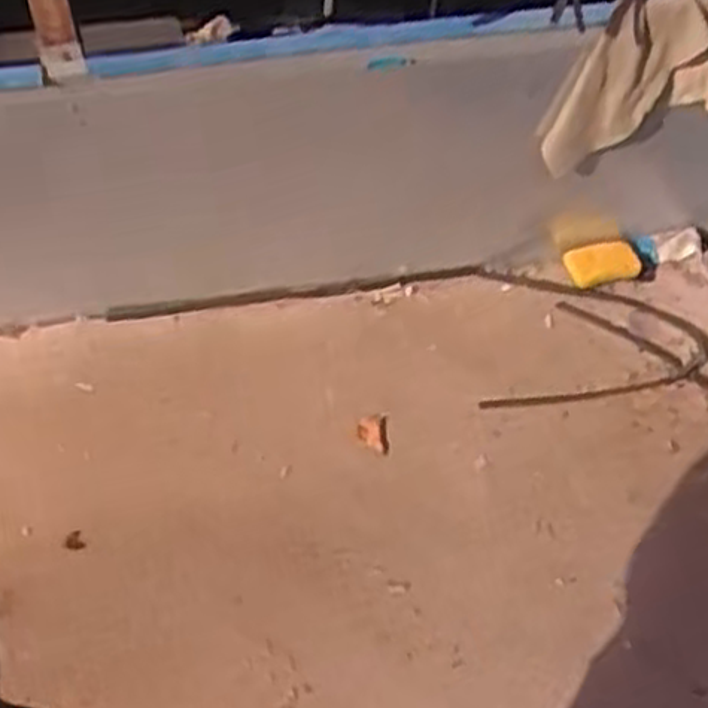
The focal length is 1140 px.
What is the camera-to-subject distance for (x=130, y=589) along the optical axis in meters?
1.464

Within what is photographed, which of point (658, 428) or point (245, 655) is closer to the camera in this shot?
point (245, 655)

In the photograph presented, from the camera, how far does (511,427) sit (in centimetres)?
155.4

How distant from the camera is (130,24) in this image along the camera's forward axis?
1.662 metres

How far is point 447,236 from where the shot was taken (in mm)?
1709

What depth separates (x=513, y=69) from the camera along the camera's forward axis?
144.8 centimetres

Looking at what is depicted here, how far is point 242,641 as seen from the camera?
1.376m

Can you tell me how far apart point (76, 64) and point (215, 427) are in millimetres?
501

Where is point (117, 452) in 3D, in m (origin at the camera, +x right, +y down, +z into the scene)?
(-0.326, 0.137, 1.578)

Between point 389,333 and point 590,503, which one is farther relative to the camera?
point 389,333

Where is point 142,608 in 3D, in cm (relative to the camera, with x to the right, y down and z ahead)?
(-26.8, 32.3, 143.9)

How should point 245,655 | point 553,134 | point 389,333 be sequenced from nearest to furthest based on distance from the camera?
point 245,655, point 553,134, point 389,333

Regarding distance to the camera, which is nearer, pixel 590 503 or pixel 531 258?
pixel 590 503

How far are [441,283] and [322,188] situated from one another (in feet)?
0.781

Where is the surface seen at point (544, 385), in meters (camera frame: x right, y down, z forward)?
(0.270, 0.045, 1.600)

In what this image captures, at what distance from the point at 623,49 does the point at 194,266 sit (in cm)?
70.4

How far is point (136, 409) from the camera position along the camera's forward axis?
63.51 inches

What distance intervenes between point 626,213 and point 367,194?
0.380m

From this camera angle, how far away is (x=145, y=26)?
65.02 inches

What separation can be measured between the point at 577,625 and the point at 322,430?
43.6cm

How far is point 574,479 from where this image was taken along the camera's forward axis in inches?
58.81

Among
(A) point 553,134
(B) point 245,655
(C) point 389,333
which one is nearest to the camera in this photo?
(B) point 245,655

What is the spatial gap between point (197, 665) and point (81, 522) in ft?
0.940
